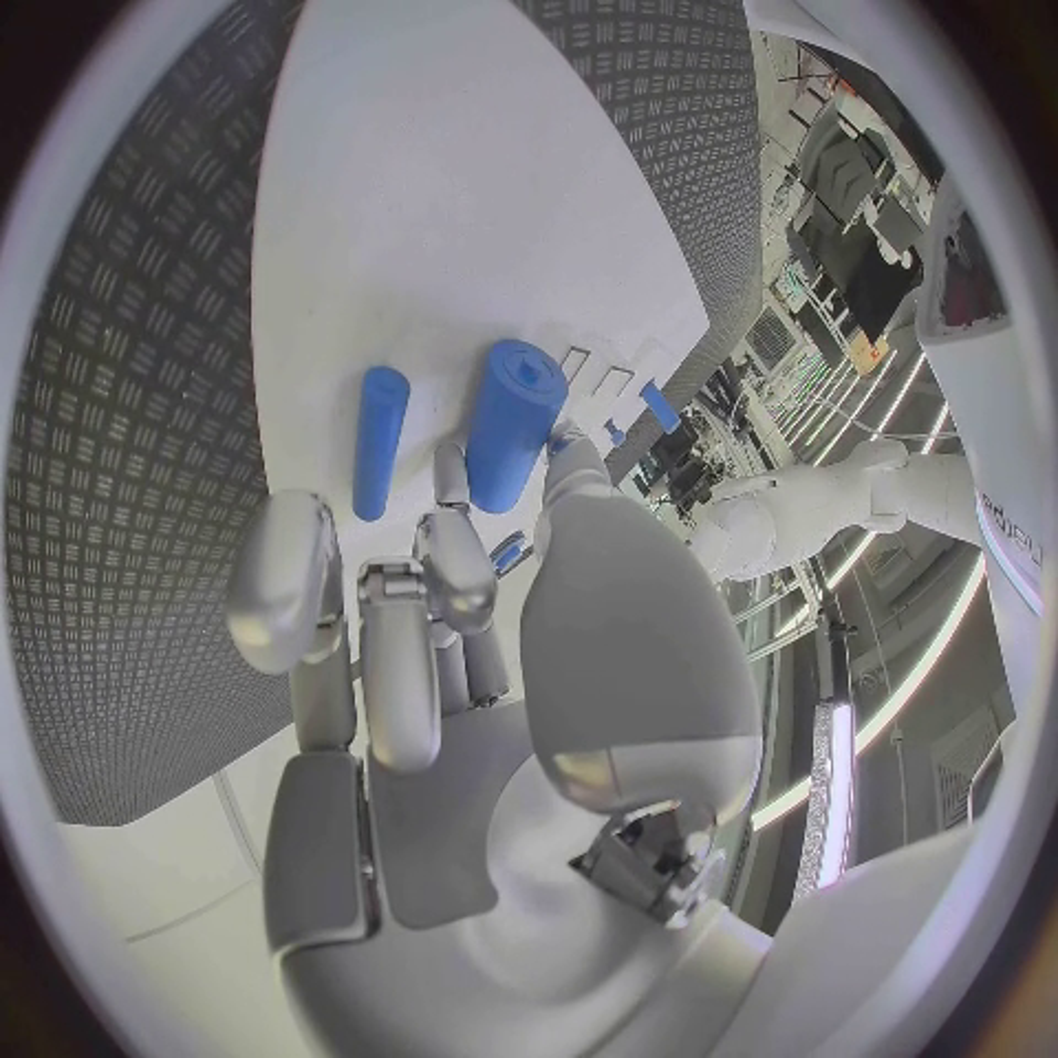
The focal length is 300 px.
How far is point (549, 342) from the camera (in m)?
0.129
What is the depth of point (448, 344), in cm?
9.5
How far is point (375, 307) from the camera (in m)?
0.067
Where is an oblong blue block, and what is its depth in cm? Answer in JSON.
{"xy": [384, 397], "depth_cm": 7.6}
